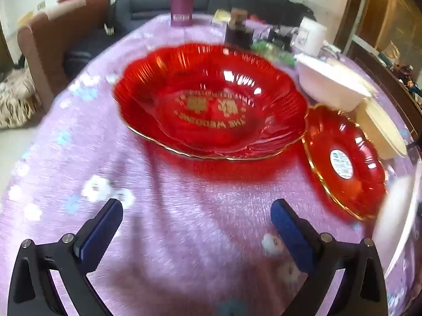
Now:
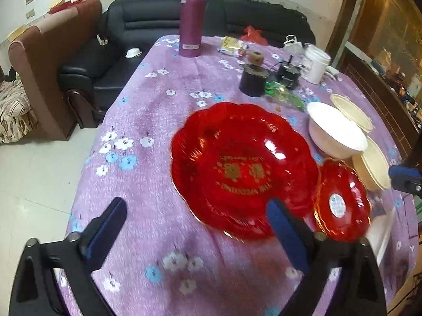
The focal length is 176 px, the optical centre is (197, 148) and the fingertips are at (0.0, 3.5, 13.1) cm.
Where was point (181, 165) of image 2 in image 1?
[131, 89]
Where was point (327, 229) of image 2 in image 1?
[329, 188]
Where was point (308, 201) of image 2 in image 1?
[294, 138]
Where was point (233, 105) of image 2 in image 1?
[204, 45]
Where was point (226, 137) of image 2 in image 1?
[195, 74]
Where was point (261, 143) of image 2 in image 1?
[236, 81]
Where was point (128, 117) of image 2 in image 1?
[102, 62]
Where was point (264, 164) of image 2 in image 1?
[239, 101]
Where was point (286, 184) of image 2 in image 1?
[264, 120]
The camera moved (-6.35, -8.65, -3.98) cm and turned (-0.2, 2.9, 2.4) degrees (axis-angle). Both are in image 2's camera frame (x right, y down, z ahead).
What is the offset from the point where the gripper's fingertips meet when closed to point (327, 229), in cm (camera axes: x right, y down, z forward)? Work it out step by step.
Match in image 1: (329, 188)
Lens distortion: too large to triangulate
Depth ≈ 18.6 cm
Right of the camera ≈ 19.2 cm
Down from the camera ≈ 11.9 cm
Offset = (right, down, depth) - fingertips = (19.2, 11.9, 18.6) - (0.0, 3.5, 13.1) = (19.2, 8.4, 5.5) cm
If I closed now, would that point be between the fingertips? no
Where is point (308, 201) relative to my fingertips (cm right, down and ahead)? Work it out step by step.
Match in image 1: (294, 138)
Lens distortion: too large to triangulate
Depth ≈ 18.6 cm
Right of the camera ≈ 14.3 cm
Down from the camera ≈ 6.8 cm
Offset = (right, down, depth) - fingertips = (14.3, 6.8, 18.6) - (0.0, 3.5, 13.1) = (14.3, 3.3, 5.5) cm
If I closed now, would that point be between the fingertips? no
